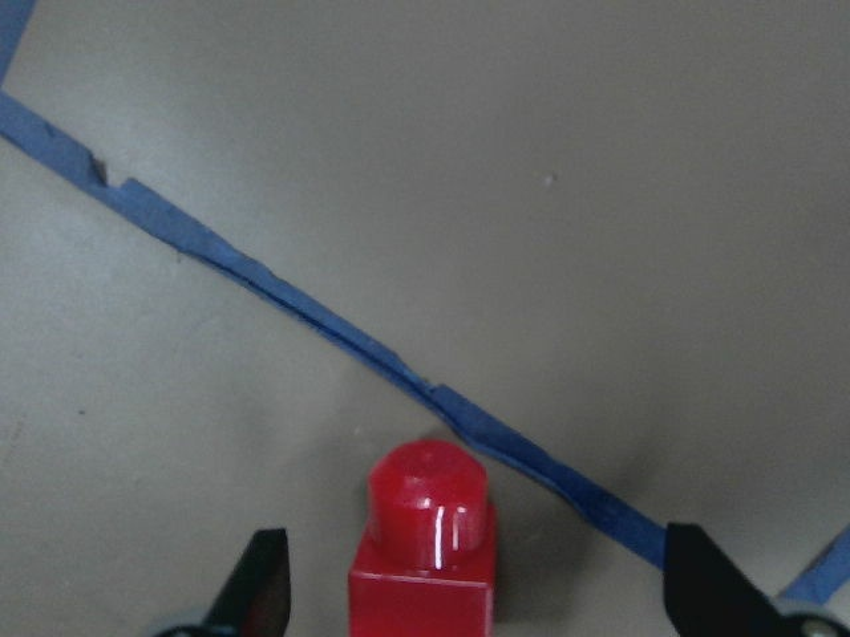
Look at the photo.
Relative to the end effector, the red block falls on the left.
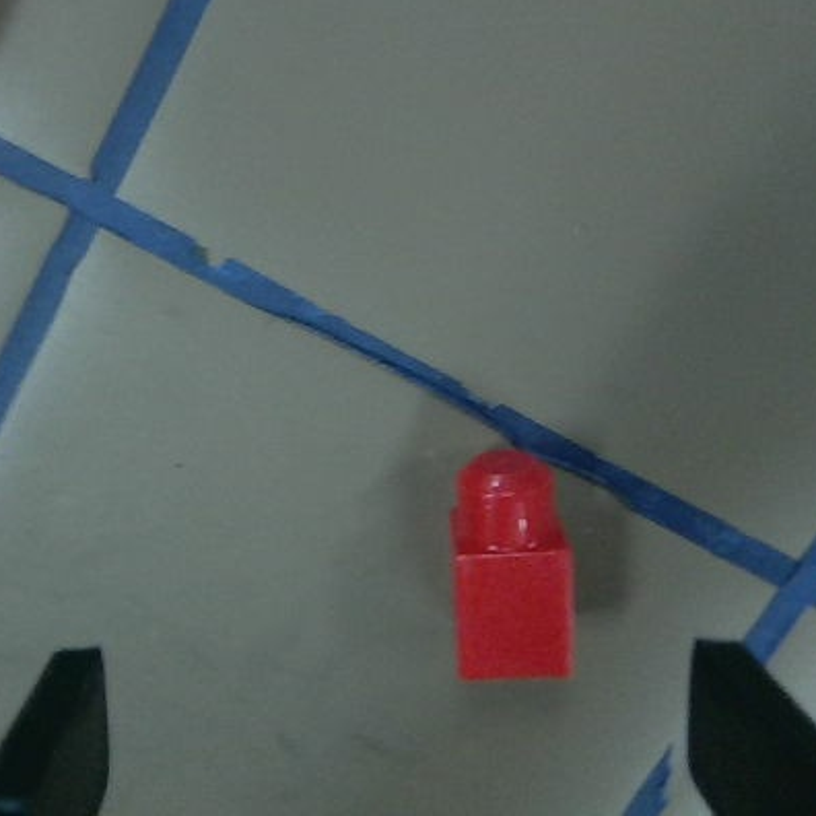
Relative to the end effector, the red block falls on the right.
